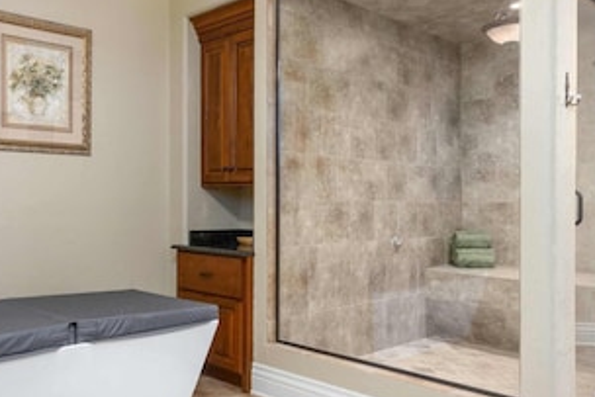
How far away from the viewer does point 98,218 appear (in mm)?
3688

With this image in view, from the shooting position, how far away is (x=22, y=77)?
329cm

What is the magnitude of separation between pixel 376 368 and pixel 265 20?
81.9 inches

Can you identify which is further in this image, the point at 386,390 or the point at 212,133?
the point at 212,133

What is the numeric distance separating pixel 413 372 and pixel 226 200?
191 cm

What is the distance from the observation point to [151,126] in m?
4.02

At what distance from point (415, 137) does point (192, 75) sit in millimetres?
1708

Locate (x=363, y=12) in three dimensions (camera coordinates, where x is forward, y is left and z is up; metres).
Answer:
(3.96, -0.41, 1.23)

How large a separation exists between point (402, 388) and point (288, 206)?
129cm

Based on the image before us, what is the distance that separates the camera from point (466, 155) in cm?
418

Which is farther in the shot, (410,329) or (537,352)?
(410,329)

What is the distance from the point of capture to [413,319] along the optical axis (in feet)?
13.7

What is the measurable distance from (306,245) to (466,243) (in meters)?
1.15

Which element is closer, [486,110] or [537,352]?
[537,352]

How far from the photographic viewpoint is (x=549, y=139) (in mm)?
2478

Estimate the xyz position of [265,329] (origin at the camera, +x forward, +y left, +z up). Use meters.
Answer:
(3.47, 0.21, -0.79)

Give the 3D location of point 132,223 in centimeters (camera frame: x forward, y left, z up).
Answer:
(388, 115, -18)

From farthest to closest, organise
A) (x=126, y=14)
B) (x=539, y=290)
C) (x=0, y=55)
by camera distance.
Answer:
(x=126, y=14), (x=0, y=55), (x=539, y=290)

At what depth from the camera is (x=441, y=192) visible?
4418mm

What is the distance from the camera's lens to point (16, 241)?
3.26 m

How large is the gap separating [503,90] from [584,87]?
0.42 metres

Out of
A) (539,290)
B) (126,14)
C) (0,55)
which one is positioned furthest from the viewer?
(126,14)

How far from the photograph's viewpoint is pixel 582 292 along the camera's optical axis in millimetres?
2840
